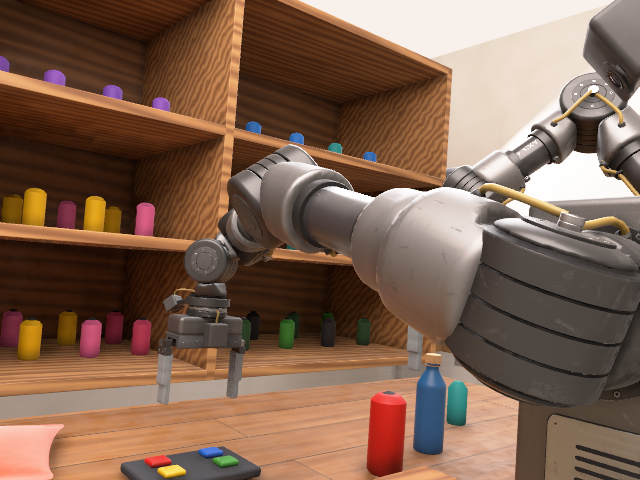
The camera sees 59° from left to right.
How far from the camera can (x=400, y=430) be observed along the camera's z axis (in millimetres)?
922

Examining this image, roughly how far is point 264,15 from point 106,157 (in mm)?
747

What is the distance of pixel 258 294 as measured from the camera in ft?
7.951

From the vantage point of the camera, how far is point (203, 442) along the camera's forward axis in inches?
40.49

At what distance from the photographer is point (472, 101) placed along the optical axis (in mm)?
3552

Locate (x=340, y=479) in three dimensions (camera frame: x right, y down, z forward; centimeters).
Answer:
(3.2, 37.8, 89.5)

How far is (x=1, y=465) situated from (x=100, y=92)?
1.519 metres

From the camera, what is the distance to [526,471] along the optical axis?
45.8cm

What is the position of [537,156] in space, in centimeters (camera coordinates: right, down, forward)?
(34.4, -13.2, 89.6)

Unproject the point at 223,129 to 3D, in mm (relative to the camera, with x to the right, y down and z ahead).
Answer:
(-270, -309, 1584)

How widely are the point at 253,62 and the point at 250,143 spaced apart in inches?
28.03

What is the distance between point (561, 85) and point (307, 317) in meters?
1.899

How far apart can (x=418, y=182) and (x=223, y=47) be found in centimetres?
89.5

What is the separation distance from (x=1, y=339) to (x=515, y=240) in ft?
5.692

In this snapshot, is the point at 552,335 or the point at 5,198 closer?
the point at 552,335

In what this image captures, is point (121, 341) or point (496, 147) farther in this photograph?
point (496, 147)

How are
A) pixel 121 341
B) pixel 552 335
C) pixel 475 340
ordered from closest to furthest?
1. pixel 552 335
2. pixel 475 340
3. pixel 121 341

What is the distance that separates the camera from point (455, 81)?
366.8cm

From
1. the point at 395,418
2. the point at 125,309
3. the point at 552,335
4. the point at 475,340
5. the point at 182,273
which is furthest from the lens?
the point at 125,309

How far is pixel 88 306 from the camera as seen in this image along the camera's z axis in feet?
6.481

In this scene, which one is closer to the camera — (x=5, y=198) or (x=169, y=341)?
(x=169, y=341)

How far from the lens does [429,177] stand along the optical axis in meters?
2.149

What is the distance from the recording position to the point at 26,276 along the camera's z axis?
1850 millimetres
